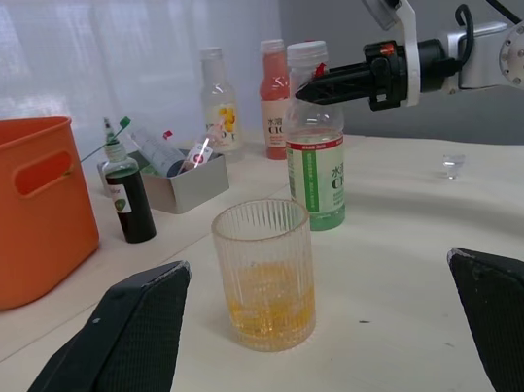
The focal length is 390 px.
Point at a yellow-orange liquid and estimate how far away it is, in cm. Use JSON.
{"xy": [272, 312], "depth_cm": 26.5}
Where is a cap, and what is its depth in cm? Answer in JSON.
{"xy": [307, 53], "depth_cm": 35.8}
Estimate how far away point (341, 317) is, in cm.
30.7
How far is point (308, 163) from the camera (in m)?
0.401
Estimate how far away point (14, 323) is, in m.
0.343
